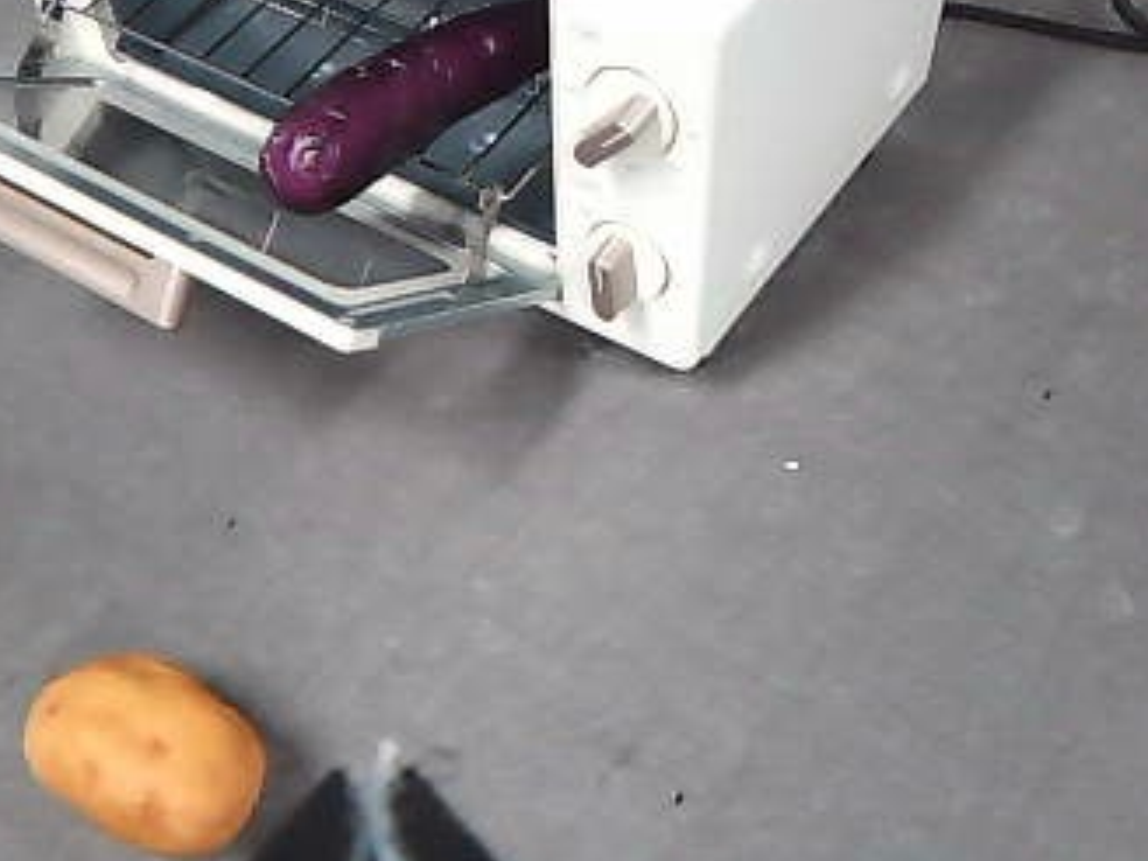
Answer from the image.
Determine the physical width of the tan potato. (in millimeters)

About 60 mm.

How far back from the lens is the tan potato? (in millimeters)

I'd estimate 544 mm.

How long do you think the tan potato is? (in millimeters)

Best guess, 88 mm.

